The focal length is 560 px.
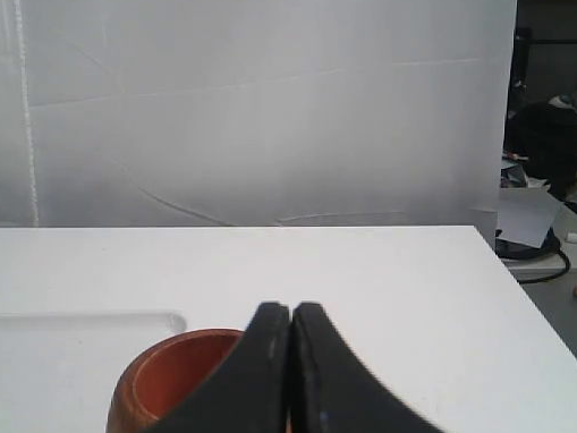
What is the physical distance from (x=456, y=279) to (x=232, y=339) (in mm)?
373

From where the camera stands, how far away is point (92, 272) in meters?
0.634

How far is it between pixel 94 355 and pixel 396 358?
263 mm

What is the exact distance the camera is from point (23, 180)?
808mm

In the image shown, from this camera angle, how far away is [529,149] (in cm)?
288.0

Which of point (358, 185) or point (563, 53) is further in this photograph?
point (563, 53)

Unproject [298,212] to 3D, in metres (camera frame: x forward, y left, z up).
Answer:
(0.837, -0.015, 0.006)

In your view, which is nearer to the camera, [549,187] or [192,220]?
[192,220]

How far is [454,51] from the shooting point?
731 mm

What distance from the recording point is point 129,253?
681 millimetres

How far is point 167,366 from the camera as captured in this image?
310 millimetres

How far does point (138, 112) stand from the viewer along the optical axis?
779 millimetres

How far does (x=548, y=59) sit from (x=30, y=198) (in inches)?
130.75

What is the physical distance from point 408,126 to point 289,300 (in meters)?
0.334

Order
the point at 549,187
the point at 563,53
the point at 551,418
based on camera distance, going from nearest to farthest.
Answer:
the point at 551,418
the point at 549,187
the point at 563,53

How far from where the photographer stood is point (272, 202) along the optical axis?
83.1 cm

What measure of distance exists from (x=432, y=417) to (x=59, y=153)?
62.1 cm

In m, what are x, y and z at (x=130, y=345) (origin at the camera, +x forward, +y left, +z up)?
(0.505, 0.142, -0.116)

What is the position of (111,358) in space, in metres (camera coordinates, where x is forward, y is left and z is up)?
(0.486, 0.154, -0.124)

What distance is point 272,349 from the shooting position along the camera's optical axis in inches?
3.81

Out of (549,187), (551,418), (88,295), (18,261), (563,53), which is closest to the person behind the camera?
(551,418)

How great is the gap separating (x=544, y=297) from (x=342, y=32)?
592 mm

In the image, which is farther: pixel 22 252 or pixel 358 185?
pixel 358 185
